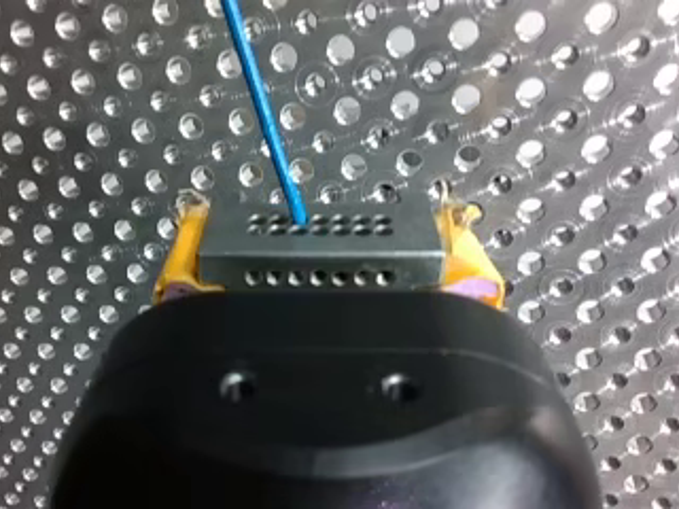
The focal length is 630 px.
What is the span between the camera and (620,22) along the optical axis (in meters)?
0.20

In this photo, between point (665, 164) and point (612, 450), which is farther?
point (612, 450)

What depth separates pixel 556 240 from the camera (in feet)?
0.75

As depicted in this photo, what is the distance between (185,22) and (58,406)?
0.664 ft

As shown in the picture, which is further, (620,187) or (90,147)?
(90,147)

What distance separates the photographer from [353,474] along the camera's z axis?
0.223 feet

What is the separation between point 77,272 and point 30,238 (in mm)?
25

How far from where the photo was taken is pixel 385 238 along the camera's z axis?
12.1cm

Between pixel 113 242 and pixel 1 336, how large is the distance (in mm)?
89

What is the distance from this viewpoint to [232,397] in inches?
3.04

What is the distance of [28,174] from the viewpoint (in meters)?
0.26

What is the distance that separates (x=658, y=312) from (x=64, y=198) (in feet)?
0.77

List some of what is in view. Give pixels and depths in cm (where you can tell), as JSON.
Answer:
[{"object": "grey connector", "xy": [325, 268], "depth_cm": 11.8}, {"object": "blue cable", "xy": [264, 111]}, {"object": "tabletop", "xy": [11, 160], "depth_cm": 25.8}]

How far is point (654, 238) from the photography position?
22.1 cm

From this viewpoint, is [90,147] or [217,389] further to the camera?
[90,147]

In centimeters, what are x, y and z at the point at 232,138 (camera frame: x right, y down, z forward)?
(-4.0, -4.3, 23.6)

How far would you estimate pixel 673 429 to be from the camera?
0.817 feet

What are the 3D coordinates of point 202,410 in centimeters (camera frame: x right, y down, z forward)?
(-1.6, 1.8, 7.4)
